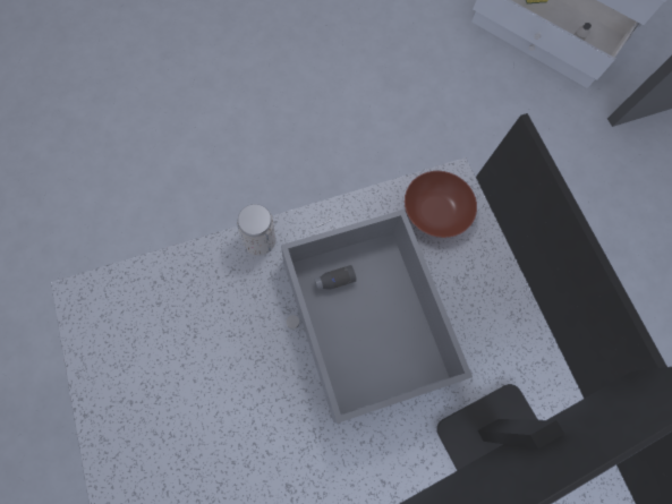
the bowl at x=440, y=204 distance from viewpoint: 130.0 cm
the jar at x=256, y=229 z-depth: 109.6 cm
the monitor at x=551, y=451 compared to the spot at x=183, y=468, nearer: the monitor at x=551, y=451
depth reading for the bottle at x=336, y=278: 117.5 cm
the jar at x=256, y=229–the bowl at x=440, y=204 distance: 49.8 cm
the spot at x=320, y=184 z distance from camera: 215.1 cm
